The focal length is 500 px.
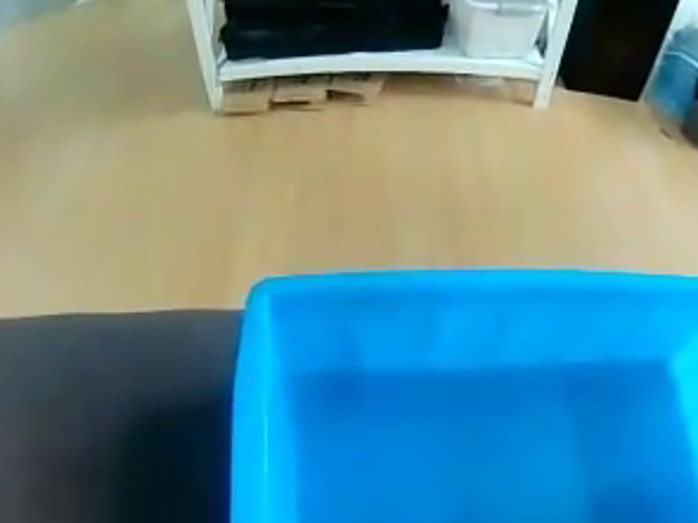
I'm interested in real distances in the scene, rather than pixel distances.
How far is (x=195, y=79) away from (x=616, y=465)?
1.883m

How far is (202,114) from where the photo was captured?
1.594 meters

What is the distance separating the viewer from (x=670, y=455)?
0.199 meters

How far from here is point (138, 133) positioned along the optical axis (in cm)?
156.8

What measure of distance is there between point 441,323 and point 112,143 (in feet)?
5.452

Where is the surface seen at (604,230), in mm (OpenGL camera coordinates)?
(675, 105, -1214)

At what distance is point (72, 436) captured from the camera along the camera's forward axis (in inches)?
9.14

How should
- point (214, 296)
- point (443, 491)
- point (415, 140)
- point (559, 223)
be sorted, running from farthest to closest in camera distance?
point (415, 140) > point (559, 223) > point (214, 296) > point (443, 491)

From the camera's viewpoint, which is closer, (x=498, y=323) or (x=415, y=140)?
(x=498, y=323)

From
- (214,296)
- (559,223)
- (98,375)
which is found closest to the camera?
(98,375)

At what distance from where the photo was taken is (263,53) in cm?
148.9

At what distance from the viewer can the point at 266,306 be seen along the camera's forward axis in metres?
0.184

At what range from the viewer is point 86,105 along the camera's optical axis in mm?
1733

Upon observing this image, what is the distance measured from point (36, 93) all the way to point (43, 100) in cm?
12.3

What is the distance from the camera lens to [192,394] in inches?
9.59

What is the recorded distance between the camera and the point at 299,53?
4.912ft

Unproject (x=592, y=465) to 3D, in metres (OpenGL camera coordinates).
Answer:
(0.115, -0.094, -0.201)

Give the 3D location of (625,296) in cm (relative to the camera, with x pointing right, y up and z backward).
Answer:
(11.5, -1.1, -18.6)

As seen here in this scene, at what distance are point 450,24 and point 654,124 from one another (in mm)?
811

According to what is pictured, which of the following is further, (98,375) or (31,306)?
(31,306)

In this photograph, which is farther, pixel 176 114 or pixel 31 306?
pixel 176 114

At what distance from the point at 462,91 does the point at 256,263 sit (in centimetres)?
93.2

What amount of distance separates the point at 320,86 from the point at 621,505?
1.553m
